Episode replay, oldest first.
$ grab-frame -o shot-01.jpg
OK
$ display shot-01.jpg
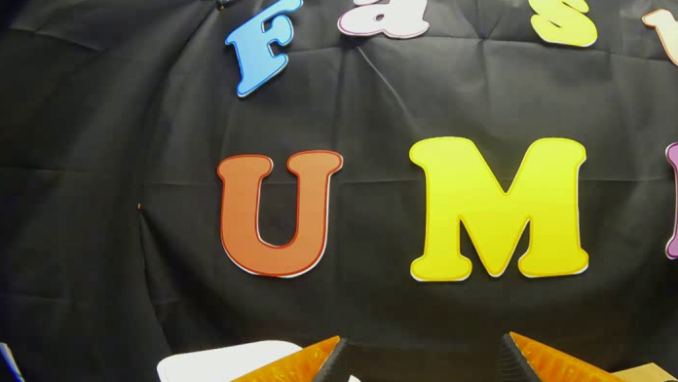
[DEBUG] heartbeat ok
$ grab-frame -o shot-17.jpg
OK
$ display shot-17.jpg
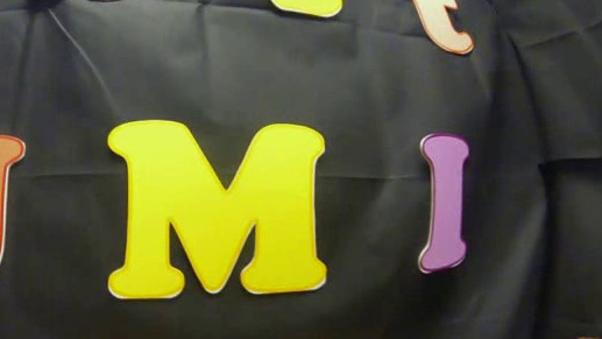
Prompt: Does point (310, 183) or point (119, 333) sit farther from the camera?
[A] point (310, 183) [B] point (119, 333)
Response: A

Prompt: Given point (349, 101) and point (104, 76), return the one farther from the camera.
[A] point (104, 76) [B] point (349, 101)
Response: B

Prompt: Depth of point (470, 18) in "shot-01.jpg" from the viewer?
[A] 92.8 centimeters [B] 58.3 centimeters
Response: B

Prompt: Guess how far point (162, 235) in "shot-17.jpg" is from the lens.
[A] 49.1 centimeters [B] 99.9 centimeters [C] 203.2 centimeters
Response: A

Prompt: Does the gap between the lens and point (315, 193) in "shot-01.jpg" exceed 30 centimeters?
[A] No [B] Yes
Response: B

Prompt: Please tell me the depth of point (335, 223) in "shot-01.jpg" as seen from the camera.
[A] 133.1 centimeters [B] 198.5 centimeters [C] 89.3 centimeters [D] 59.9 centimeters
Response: D

